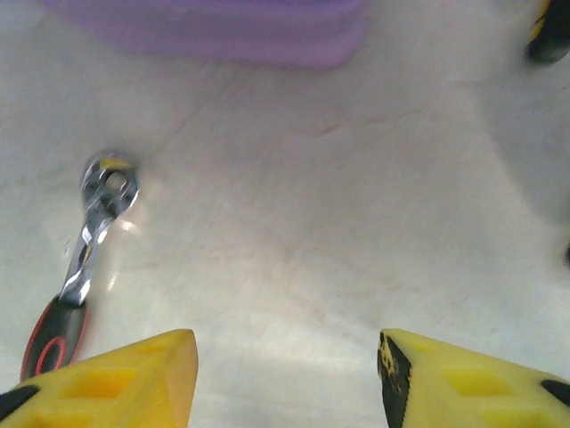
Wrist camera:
Pixel 119,330 appears at a camera distance of 195 mm.
The camera sees pixel 530,168 at a depth of 159 mm.
Looking through the camera, pixel 158,114 is about 185 mm away.
Pixel 194,374 is at a depth of 91 mm.
The picture puts pixel 67,295 at a depth of 186 mm.
Pixel 249,129 has a depth from the camera of 178 mm.
The Euclidean distance from pixel 249,129 to pixel 67,295 measures 131 mm.
From the viewpoint of this photo, pixel 376,145 is 169 mm away.
